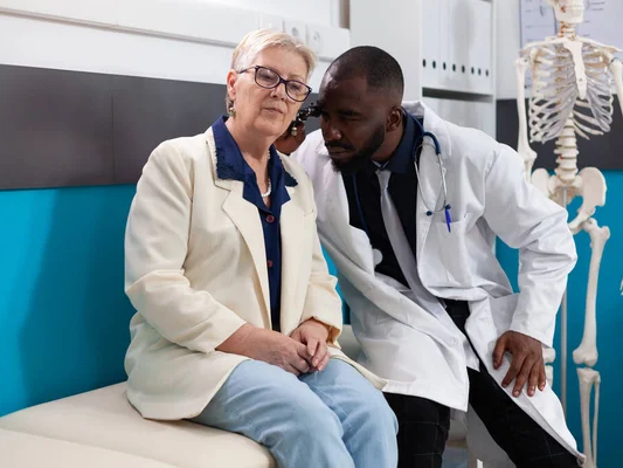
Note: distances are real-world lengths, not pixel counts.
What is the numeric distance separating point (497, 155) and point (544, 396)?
24.4 inches

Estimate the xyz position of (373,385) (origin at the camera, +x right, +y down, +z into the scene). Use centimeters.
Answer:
(14, 34, 205)

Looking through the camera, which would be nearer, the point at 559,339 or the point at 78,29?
the point at 78,29

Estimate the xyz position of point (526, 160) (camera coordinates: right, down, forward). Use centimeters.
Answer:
(74, -25, 310)

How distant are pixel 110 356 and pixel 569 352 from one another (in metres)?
2.12

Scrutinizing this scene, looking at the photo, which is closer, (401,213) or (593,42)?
(401,213)

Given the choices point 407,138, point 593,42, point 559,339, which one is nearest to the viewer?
point 407,138

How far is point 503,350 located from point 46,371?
3.59ft

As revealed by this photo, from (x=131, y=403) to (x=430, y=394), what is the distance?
2.24 ft

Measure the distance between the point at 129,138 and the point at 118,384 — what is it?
23.3 inches

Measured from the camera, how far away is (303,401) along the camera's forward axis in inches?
67.8

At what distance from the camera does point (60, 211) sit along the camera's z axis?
6.78 feet

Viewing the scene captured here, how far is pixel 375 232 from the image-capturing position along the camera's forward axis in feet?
7.70

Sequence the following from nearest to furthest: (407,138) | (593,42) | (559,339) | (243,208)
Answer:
(243,208)
(407,138)
(593,42)
(559,339)

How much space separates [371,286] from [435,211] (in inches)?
10.0

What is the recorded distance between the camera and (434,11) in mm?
3225

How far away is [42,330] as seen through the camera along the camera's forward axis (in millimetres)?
2030

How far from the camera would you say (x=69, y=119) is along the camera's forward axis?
207 cm

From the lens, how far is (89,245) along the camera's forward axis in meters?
2.14

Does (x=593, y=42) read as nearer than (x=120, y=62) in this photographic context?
No

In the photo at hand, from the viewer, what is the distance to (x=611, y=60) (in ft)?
9.98

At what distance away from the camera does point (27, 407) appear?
6.47 feet

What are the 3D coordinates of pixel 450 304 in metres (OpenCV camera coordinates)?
(0.36, 0.18, 2.35)
